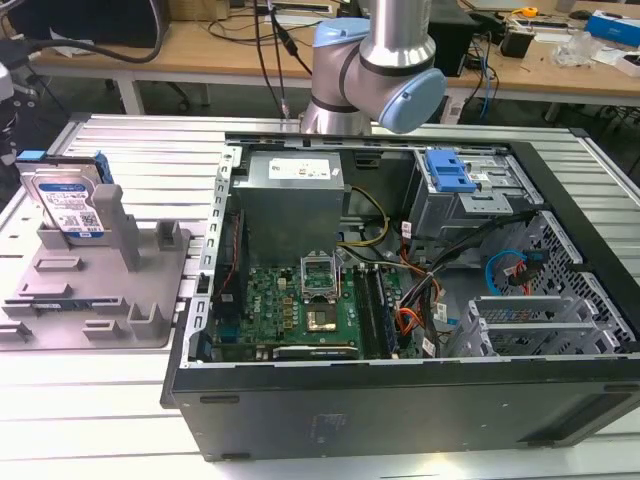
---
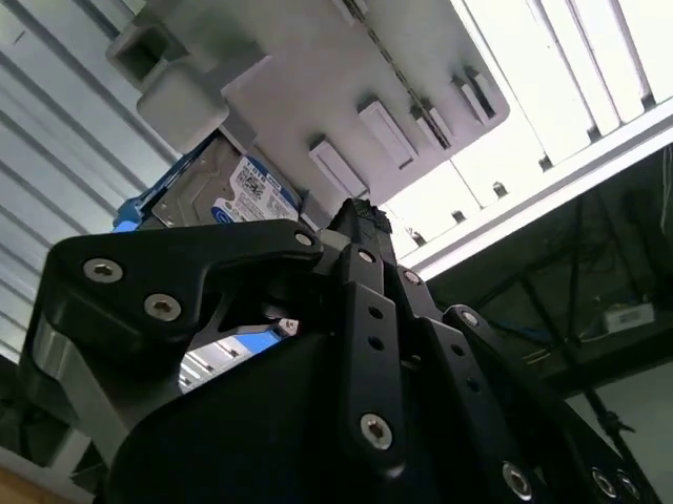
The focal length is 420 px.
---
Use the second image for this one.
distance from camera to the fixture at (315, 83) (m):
0.298
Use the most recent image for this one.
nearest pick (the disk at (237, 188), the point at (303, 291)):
point at (303, 291)
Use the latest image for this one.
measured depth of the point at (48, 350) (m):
0.071
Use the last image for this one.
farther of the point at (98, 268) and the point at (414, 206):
point at (414, 206)
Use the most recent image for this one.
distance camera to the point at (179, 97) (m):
0.173
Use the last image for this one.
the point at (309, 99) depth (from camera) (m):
0.304
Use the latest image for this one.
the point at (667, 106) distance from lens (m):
0.308
